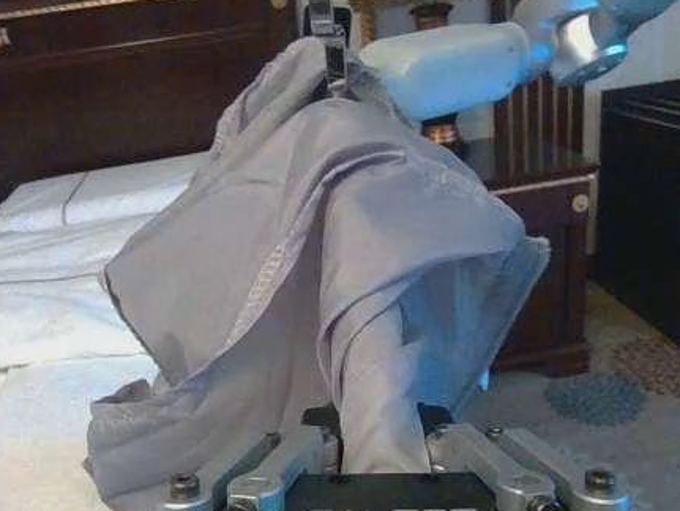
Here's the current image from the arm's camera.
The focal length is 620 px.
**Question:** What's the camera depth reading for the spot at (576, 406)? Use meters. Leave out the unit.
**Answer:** 1.59

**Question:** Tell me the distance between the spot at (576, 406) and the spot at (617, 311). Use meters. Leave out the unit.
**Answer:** 0.55

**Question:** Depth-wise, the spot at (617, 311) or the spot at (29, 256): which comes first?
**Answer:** spot at (29, 256)

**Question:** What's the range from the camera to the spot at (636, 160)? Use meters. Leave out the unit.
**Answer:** 1.87

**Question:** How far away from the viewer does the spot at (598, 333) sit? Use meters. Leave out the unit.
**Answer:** 1.90

